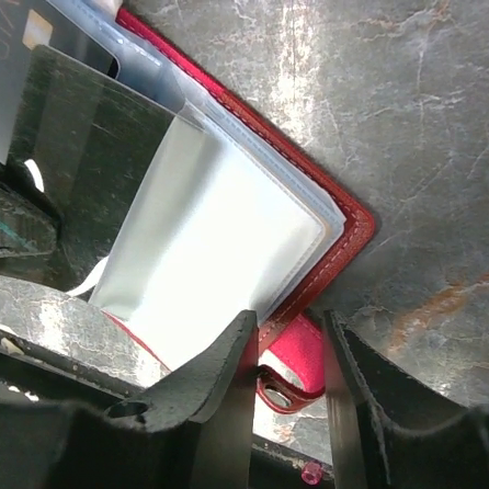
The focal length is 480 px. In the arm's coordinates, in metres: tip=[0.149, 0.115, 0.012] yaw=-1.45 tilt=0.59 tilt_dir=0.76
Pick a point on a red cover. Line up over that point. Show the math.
Red cover: pixel (288, 333)
Going straight down, the gripper lands at: (297, 311)
Gap right in the picture: about -0.003 m
Gap up in the picture: about -0.010 m
Picture right, in the arm's axes = (cos(yaw), sin(yaw)) = (cos(-1.45), sin(-1.45)) = (0.121, -0.993)
Picture up, in the arm's axes = (-sin(yaw), cos(yaw)) = (0.993, 0.121)
Move = gap right * picture right + gap up * picture up = -0.003 * (0.121, -0.993) + (-0.010) * (0.993, 0.121) = (-0.010, 0.002) m
New position = tip + move = (0.149, 0.115) + (-0.010, 0.002) = (0.139, 0.117) m
Distance to move = sqrt((-0.010)^2 + 0.002^2) = 0.010 m
Lined up before moving (within 0.02 m)? 0.010 < 0.02, so yes
